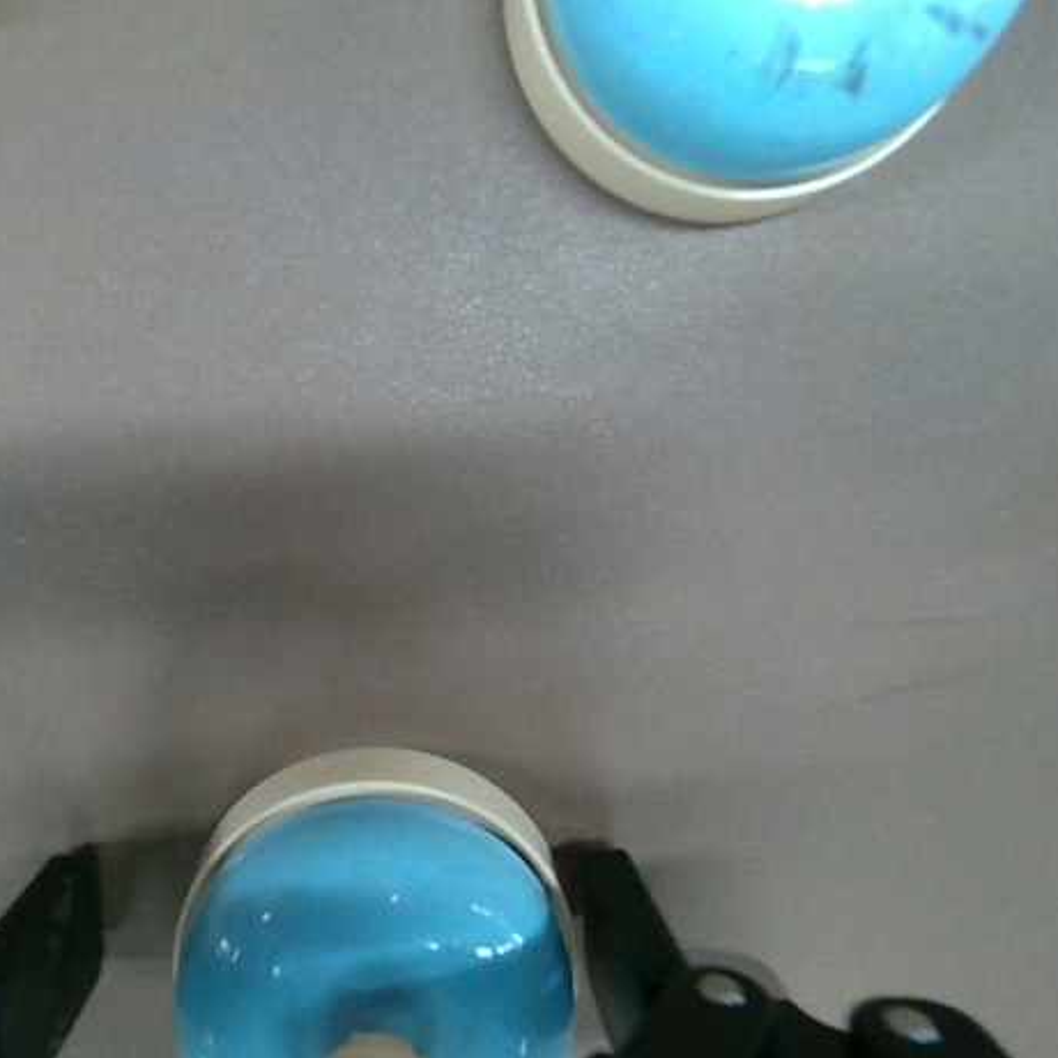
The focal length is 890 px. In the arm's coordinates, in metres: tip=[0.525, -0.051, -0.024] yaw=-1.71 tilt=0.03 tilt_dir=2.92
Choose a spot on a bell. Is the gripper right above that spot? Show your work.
Bell: pixel (373, 948)
Going straight down, the gripper lands at: (339, 875)
Gap right in the picture ~ 0.008 m
Gap up in the picture ~ 0.015 m, after correcting for the viewing angle (in raw pixels, the point is below the landing spot)
Picture right, in the arm's axes = (cos(yaw), sin(yaw)) = (cos(-1.71), sin(-1.71)) = (-0.139, -0.990)
Picture up, in the arm's axes = (-sin(yaw), cos(yaw)) = (0.990, -0.139)
Move = gap right * picture right + gap up * picture up = 0.008 * (-0.139, -0.990) + 0.015 * (0.990, -0.139) = (0.014, -0.010) m
New position = tip + move = (0.525, -0.051) + (0.014, -0.010) = (0.539, -0.061) m
Length of the move = sqrt(0.014**2 + (-0.010)**2) = 0.017 m
Lined up (within 0.02 m)? 0.017 < 0.02, so yes
